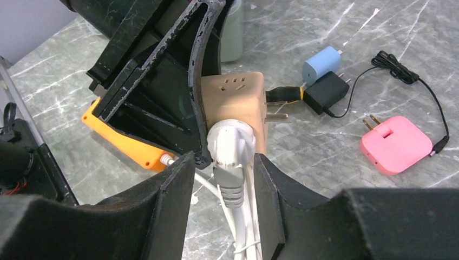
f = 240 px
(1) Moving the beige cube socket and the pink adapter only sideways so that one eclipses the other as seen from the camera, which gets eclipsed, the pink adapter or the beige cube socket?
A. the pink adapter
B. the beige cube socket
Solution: A. the pink adapter
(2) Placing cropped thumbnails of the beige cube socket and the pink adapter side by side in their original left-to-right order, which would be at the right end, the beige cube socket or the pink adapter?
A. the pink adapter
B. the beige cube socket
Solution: A. the pink adapter
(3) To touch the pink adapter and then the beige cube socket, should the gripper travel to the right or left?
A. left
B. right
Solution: A. left
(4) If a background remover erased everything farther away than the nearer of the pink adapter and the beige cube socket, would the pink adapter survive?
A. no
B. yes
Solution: A. no
